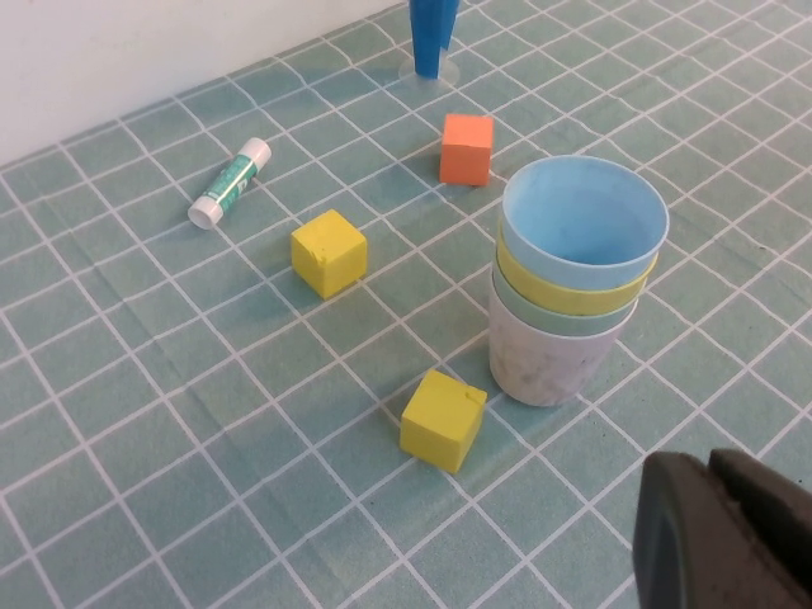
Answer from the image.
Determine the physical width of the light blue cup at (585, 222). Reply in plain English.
I'd say 2.9 inches.
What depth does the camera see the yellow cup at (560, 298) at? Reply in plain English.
14.0 inches.
